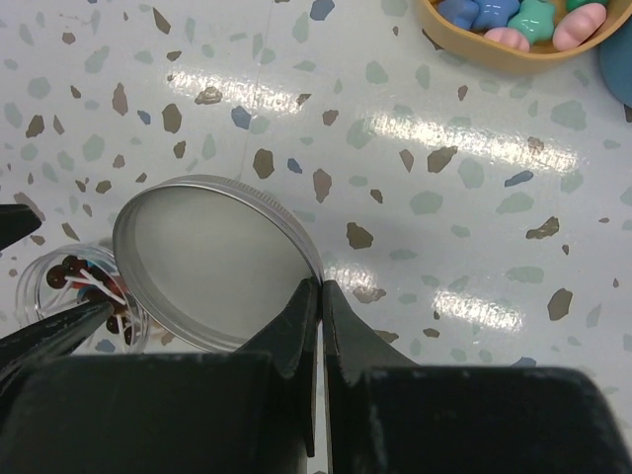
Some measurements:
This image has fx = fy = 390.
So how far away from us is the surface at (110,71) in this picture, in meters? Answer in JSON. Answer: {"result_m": 0.262}
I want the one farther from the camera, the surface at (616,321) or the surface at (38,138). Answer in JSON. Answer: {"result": "surface at (38,138)"}
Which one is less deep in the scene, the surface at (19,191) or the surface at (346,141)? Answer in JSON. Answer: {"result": "surface at (346,141)"}
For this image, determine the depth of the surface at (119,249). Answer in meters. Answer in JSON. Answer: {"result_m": 0.150}
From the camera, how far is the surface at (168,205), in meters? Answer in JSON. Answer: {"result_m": 0.140}
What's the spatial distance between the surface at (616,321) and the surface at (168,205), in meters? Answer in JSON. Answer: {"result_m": 0.254}
